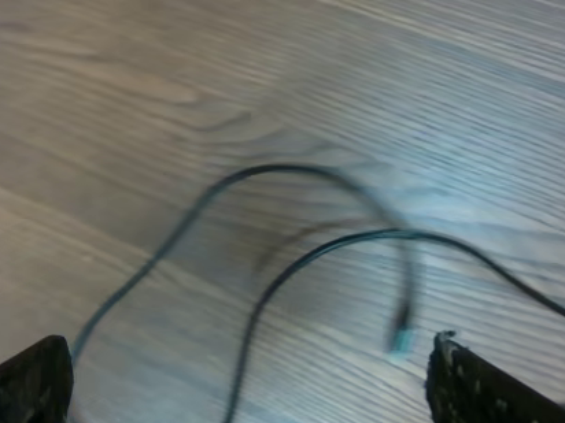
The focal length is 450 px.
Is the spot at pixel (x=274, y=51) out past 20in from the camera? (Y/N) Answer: N
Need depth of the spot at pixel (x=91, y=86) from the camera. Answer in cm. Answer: 32.3cm
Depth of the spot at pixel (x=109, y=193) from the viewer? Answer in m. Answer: 0.325m
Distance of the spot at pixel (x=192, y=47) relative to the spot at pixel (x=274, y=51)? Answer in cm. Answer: 6.0cm
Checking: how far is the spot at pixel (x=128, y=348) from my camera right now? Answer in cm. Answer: 32.8cm
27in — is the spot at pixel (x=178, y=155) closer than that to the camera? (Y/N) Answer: Y
